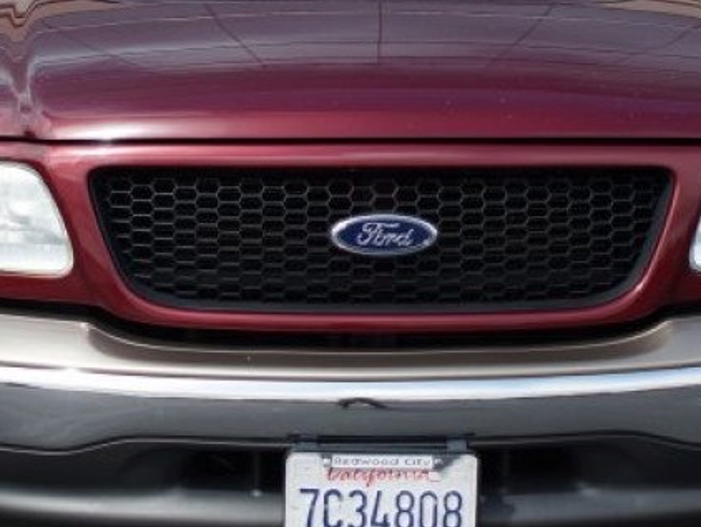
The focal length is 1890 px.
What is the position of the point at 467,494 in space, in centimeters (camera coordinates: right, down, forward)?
(19, 37, 304)

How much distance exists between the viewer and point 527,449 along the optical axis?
308 centimetres

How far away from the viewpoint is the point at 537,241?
3156 millimetres

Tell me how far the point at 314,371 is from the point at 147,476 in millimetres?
324

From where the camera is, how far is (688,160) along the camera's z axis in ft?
10.3

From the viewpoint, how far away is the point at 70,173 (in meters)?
3.13

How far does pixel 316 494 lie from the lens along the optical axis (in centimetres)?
304

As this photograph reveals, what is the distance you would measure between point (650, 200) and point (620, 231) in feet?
0.25

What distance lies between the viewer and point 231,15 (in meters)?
3.55

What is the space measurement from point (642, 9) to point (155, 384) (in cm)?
129

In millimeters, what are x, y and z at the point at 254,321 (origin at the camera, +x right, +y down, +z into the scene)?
(-156, 95, 3110)

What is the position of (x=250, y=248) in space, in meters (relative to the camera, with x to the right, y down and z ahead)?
(-0.17, -0.03, 3.14)

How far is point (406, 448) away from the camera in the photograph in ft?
9.95

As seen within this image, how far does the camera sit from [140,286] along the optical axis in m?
3.14

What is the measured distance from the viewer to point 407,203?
3138 millimetres

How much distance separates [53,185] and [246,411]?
1.66 feet

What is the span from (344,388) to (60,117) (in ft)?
2.21

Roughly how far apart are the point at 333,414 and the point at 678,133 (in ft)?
2.48
